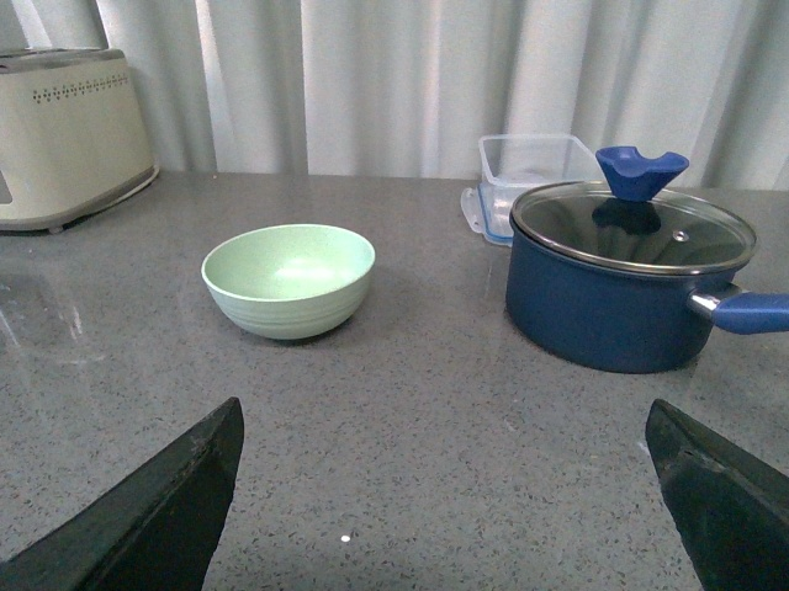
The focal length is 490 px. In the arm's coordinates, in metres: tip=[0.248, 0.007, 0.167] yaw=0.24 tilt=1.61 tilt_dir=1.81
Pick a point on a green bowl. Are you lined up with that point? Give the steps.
Green bowl: pixel (286, 282)
Going straight down, the gripper lands: below the image
Offset right in the image ≈ -0.112 m
Offset up in the image ≈ 0.323 m
Image right, in the arm's axes = (cos(yaw), sin(yaw)) = (cos(0.24), sin(0.24)) = (0.971, 0.238)
Image up, in the arm's axes = (-sin(yaw), cos(yaw)) = (-0.238, 0.971)
Move = offset right * image right + offset up * image up = -0.112 * (0.971, 0.238) + 0.323 * (-0.238, 0.971) = (-0.186, 0.287) m
Goal = tip + move = (0.248, 0.007) + (-0.186, 0.287) = (0.062, 0.294) m
Length of the move = sqrt((-0.186)^2 + 0.287^2) = 0.342 m
Lined up (within 0.02 m)? 0.342 >= 0.02, so no
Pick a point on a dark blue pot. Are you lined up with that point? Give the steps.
Dark blue pot: pixel (598, 317)
Going straight down, the gripper lands: below the image
Offset right in the image ≈ 0.128 m
Offset up in the image ≈ 0.215 m
Image right, in the arm's axes = (cos(yaw), sin(yaw)) = (cos(0.24), sin(0.24)) = (0.971, 0.238)
Image up, in the arm's axes = (-sin(yaw), cos(yaw)) = (-0.238, 0.971)
Move = offset right * image right + offset up * image up = 0.128 * (0.971, 0.238) + 0.215 * (-0.238, 0.971) = (0.073, 0.239) m
Goal = tip + move = (0.248, 0.007) + (0.073, 0.239) = (0.321, 0.246) m
Length of the move = sqrt(0.073^2 + 0.239^2) = 0.250 m
Lined up (within 0.02 m)? 0.250 >= 0.02, so no
